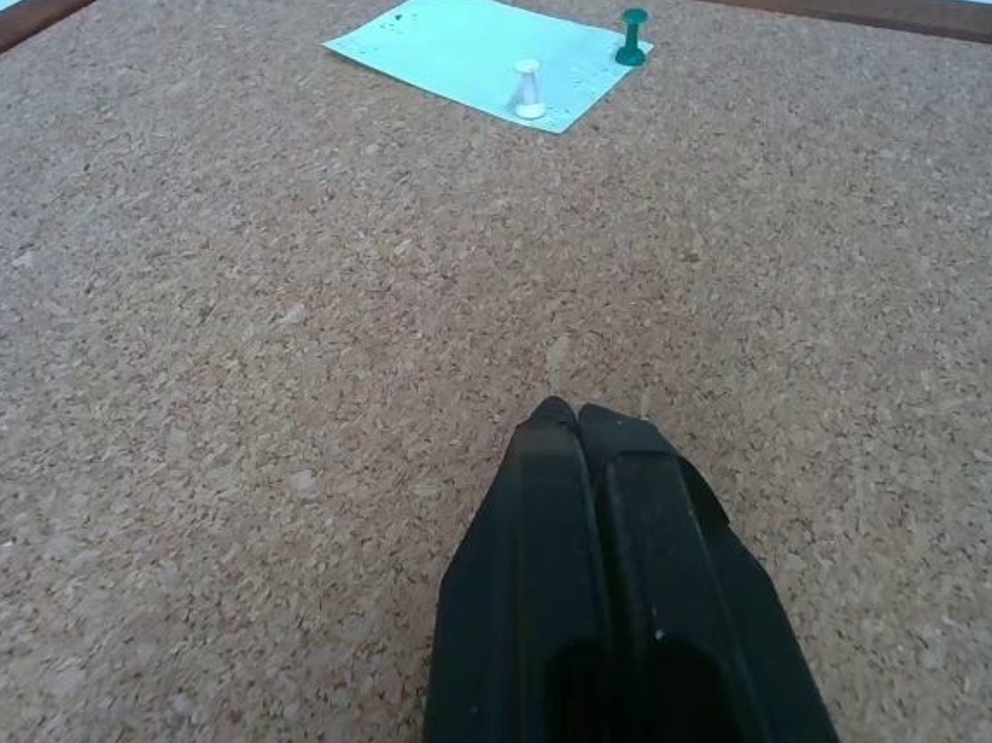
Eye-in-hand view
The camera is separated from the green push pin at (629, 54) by 180 mm.
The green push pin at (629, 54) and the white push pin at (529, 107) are 36 mm apart.
